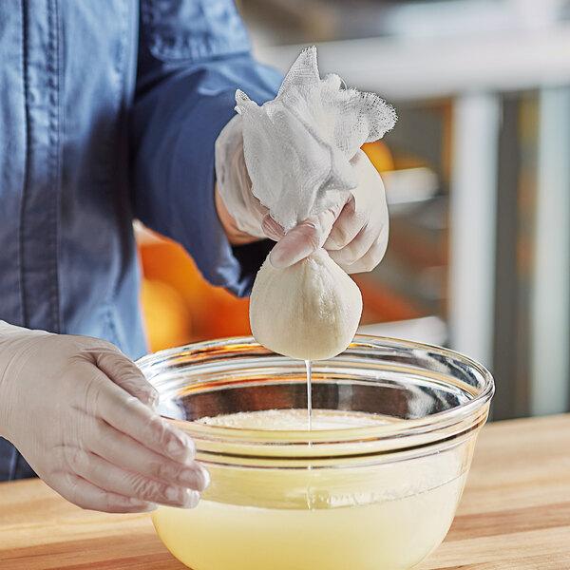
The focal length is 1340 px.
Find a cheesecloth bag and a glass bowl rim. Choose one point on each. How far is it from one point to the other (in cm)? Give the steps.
Cheesecloth bag: at (302, 143), depth: about 82.6 cm
Glass bowl rim: at (347, 431), depth: about 78.7 cm
Gap across the image: about 17.5 cm
Depth gap = 82.6 - 78.7 = 3.9 cm
Distance = sqrt(gap across the image^2 + depth gap^2) = sqrt(17.5^2 + 3.9^2) = 17.9 cm
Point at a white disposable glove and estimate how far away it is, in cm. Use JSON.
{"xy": [324, 229], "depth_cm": 87.5}
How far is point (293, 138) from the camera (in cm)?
83.0
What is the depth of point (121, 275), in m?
1.26
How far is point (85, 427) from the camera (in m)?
0.80
